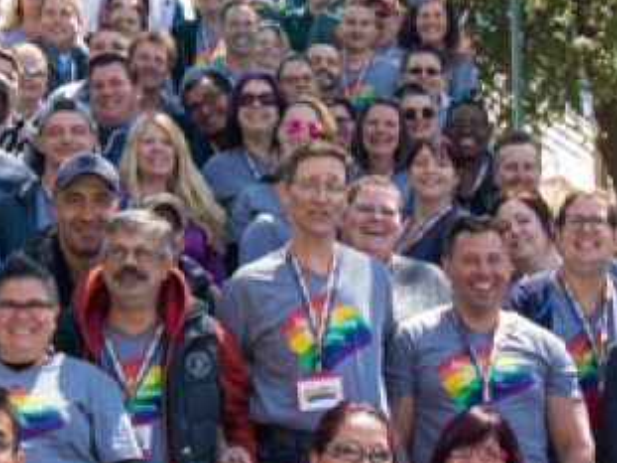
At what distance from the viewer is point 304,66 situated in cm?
915

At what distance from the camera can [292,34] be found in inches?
469

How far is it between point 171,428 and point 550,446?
1.33 meters

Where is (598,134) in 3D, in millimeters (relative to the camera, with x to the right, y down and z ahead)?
(3243, -1088, 20503)

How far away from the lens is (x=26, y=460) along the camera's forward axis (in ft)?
16.7

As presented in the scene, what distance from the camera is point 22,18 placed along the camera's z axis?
10344 millimetres

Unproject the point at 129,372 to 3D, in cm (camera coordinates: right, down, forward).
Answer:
(-56, 44, 554)

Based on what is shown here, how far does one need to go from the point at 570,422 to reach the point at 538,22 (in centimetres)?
1592

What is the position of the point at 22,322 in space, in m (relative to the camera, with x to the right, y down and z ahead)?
(-0.85, 0.27, 5.19)

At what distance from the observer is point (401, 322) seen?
6.17 metres

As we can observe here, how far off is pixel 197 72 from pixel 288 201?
9.25ft

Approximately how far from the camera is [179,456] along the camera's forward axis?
5.39 m

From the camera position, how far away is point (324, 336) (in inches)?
225

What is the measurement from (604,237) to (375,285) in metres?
1.02

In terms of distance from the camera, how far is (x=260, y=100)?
817 centimetres

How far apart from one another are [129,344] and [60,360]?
36 centimetres

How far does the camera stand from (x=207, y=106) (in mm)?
8548

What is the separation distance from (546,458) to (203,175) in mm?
2793
